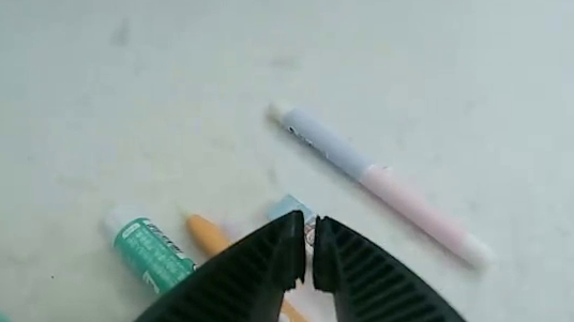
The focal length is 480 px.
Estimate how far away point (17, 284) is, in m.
0.210
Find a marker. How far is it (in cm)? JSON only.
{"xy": [326, 141], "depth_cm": 25.1}
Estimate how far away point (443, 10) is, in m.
0.317
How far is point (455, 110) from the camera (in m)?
0.269
